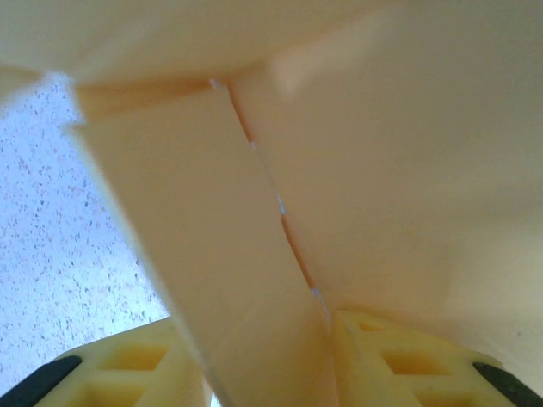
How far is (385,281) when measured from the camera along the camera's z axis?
0.306 ft

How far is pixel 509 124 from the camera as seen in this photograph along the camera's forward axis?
0.263 ft

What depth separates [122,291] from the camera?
17.2 cm

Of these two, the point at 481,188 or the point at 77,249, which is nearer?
the point at 481,188

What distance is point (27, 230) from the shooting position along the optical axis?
23.0 cm

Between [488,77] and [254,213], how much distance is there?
6.7 cm

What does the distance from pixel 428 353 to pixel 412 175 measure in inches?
1.68

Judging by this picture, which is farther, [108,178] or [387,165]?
[387,165]

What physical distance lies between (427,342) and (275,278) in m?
0.036

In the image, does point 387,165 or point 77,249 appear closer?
point 387,165

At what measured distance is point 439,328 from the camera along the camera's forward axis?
0.295ft

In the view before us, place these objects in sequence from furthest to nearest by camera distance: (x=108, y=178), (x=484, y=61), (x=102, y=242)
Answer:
1. (x=102, y=242)
2. (x=484, y=61)
3. (x=108, y=178)

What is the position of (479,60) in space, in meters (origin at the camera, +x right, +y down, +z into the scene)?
(0.051, -0.035, 0.082)

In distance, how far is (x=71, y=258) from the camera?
19.9cm

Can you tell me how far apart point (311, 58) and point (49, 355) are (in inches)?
9.88

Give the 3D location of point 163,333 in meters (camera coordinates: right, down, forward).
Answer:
(-0.024, 0.028, 0.073)

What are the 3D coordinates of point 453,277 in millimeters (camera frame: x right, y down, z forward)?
(47, 19, 87)

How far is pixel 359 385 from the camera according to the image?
66 mm

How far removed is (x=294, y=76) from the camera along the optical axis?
90 millimetres

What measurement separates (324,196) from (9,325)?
0.286 meters

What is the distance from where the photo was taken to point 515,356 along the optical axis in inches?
3.27

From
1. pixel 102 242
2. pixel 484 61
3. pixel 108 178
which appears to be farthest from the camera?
pixel 102 242
